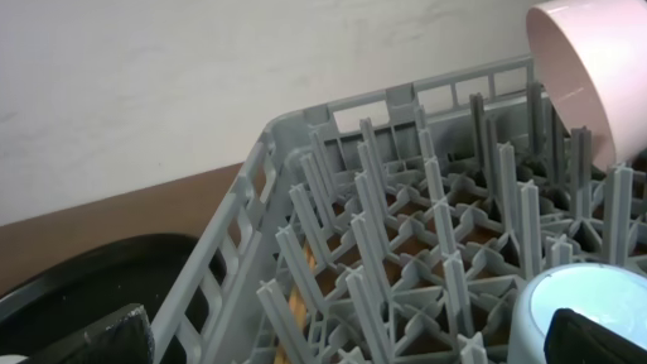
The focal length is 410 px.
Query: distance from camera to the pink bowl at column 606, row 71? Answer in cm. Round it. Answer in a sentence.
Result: The distance between the lens and the pink bowl at column 606, row 71 is 21 centimeters.
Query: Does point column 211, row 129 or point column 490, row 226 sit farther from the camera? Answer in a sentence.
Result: Of the two, point column 211, row 129 and point column 490, row 226, the farther is point column 211, row 129.
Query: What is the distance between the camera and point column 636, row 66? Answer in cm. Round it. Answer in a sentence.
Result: From the lens, point column 636, row 66 is about 21 centimeters away.
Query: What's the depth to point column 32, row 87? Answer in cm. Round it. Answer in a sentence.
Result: Looking through the camera, point column 32, row 87 is about 62 centimeters away.
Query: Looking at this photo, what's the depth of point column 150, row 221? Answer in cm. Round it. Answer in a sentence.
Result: From where the picture was taken, point column 150, row 221 is about 58 centimeters away.
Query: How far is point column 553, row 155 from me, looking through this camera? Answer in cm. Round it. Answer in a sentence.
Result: In this image, the depth of point column 553, row 155 is roughly 35 centimeters.
